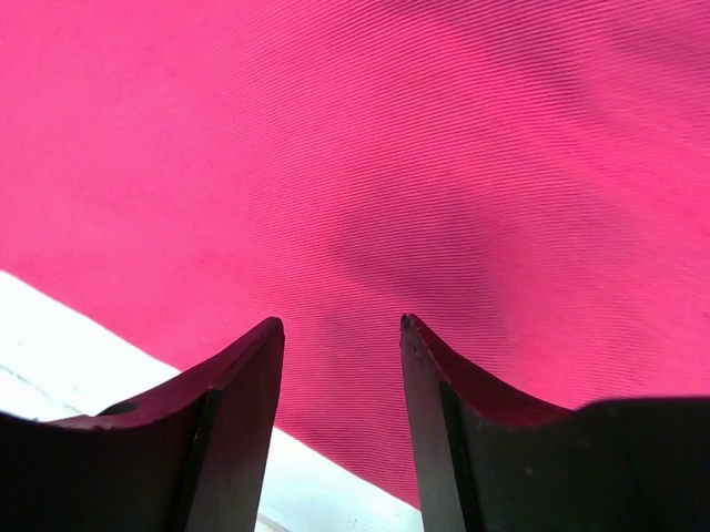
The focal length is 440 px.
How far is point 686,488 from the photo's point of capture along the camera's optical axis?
0.029 m

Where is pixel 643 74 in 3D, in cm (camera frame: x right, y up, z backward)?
(8.6, 5.8, -12.9)

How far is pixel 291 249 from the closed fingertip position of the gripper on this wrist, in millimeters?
59

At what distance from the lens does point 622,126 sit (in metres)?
0.136

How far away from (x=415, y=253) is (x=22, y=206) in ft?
0.784

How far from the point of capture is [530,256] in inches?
6.21

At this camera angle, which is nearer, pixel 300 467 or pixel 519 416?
pixel 519 416

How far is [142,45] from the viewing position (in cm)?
19.1

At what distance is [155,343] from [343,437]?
0.120m

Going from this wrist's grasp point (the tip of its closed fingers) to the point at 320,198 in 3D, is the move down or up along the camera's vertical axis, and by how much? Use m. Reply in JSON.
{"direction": "up", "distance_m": 0.048}

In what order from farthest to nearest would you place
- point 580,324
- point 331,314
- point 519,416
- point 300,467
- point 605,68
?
point 300,467, point 331,314, point 580,324, point 605,68, point 519,416

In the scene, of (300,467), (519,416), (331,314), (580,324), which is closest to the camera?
(519,416)

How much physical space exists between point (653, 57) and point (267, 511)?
0.279 metres

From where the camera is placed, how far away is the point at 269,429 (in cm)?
12.5

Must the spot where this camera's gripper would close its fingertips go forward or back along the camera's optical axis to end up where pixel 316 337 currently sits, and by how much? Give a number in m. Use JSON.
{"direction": "forward", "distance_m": 0.055}

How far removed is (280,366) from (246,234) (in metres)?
0.082

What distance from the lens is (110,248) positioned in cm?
24.0

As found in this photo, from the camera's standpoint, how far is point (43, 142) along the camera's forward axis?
0.768 ft

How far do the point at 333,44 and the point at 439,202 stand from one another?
0.070m

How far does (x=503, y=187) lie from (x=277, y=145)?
91 mm

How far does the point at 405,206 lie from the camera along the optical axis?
16.9 centimetres

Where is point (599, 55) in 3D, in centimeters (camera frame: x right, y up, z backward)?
(7.4, 6.5, -13.2)

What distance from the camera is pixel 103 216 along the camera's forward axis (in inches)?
9.21

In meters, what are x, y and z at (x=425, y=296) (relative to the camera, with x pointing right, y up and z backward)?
(0.028, -0.011, -0.177)

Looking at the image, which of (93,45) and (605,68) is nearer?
(605,68)

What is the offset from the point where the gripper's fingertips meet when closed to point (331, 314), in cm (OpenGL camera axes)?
(-0.6, -0.1, -4.8)

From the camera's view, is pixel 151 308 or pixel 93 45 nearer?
pixel 93 45
